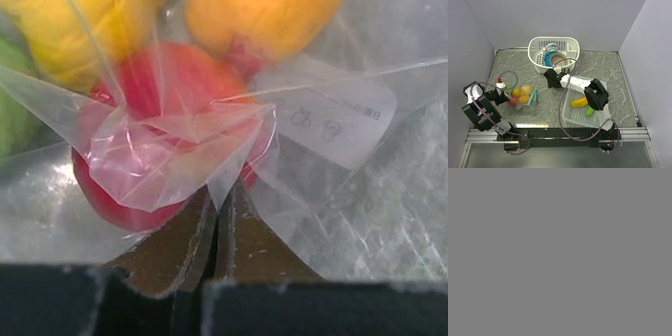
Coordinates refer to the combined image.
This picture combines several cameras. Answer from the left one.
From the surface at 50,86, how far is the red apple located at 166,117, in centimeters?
Roughly 5.1 cm.

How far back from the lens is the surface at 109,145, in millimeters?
Roughly 174 mm.

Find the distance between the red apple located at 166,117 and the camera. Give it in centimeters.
Roughly 17.7 cm.

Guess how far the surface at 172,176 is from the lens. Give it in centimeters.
Roughly 15.5 cm.

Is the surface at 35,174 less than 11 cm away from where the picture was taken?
No.

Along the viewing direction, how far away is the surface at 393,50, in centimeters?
Roughly 24.8 cm.

